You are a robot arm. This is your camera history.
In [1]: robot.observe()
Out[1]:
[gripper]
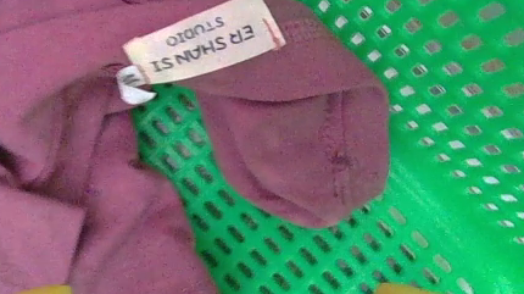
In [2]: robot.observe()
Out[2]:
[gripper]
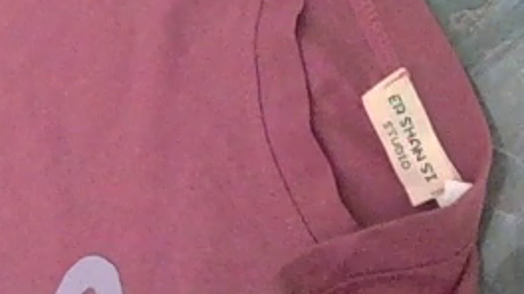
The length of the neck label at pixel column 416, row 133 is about 2 in.
